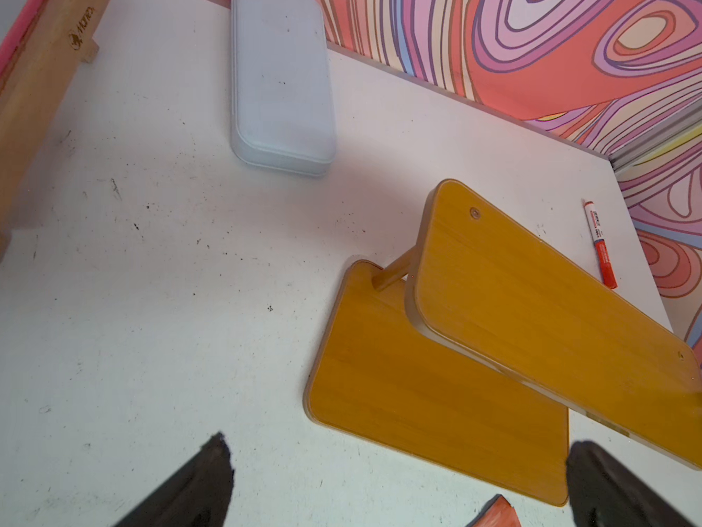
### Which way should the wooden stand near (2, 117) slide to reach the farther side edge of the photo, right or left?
Right.

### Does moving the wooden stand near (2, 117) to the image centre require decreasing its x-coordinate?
No.

